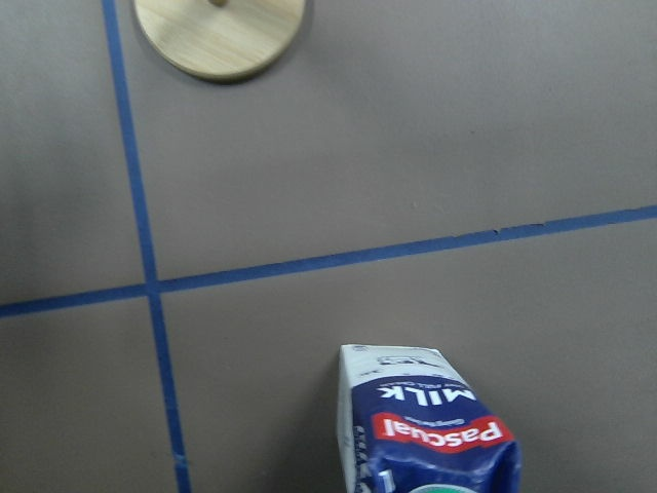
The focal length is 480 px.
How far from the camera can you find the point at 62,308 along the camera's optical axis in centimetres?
36.3

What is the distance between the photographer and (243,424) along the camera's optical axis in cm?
36.5

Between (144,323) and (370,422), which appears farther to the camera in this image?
(144,323)

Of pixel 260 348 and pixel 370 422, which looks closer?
pixel 370 422

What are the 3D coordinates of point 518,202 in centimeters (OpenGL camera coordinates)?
(14.5, 3.5, -36.4)

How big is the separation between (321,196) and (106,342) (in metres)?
0.198

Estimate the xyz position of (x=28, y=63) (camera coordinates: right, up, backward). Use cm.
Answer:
(-22.8, 14.1, -36.1)

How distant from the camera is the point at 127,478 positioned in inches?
14.35

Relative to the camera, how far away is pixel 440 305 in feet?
1.197

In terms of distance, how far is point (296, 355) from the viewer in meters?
0.364

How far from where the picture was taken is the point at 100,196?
362mm

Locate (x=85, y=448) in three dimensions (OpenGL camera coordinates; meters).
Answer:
(-0.186, -0.152, -0.364)

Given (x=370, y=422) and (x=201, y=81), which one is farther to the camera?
(x=201, y=81)

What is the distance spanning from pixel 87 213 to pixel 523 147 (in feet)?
1.097

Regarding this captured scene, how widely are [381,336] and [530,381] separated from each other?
0.392ft

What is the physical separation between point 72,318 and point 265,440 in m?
0.174

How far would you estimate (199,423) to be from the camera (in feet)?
1.196

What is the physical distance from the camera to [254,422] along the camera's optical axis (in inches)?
14.37

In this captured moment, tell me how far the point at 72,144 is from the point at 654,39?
17.78 inches

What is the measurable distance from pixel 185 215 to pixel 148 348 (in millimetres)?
105

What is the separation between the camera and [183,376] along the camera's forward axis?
0.364 metres
